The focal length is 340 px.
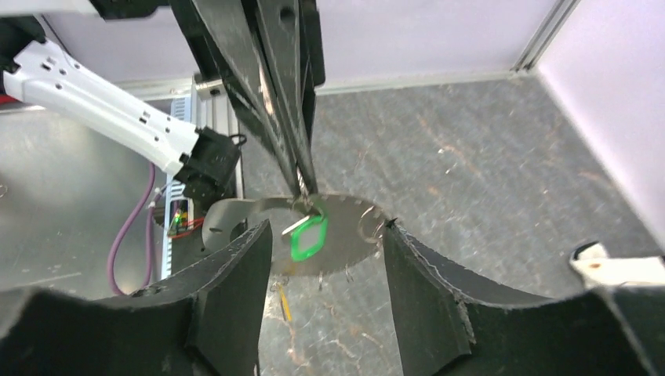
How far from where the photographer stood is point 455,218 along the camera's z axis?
0.589 meters

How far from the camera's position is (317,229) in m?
0.169

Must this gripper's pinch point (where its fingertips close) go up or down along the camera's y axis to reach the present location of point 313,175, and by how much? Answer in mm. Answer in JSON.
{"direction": "up", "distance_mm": 23}

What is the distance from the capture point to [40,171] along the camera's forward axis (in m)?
0.578

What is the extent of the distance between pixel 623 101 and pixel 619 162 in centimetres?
11.8

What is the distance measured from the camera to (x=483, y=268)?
54.6cm

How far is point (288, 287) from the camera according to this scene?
50.9 centimetres

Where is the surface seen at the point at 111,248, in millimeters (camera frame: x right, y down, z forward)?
(-334, 91, 513)

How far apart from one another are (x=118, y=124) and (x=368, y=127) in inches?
17.15

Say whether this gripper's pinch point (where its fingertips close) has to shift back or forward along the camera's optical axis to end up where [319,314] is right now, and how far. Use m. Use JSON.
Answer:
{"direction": "forward", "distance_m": 0.343}

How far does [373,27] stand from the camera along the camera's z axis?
27.63 inches

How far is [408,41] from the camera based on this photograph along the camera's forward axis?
2.456 feet

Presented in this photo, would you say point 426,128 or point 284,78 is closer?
point 284,78

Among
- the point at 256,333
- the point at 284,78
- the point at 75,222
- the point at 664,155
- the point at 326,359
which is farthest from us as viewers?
the point at 664,155

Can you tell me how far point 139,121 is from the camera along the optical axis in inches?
16.31

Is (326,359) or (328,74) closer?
(326,359)

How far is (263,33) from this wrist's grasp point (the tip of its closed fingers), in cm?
9.1

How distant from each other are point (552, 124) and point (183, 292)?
0.840m

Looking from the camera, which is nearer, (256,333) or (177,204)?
(256,333)

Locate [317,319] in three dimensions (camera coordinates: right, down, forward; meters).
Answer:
(-0.020, 0.188, 0.488)

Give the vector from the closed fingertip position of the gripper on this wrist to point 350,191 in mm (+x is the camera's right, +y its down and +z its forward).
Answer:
(37, -12, 454)

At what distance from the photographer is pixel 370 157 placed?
2.116 feet

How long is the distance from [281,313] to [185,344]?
45.7cm

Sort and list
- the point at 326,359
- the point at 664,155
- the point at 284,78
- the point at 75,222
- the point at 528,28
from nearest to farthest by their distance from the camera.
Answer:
the point at 284,78 < the point at 326,359 < the point at 75,222 < the point at 664,155 < the point at 528,28

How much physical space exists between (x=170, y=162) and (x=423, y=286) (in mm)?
416

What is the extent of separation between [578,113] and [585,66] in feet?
0.320

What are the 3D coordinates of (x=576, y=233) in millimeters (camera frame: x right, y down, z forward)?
(431, 78, 590)
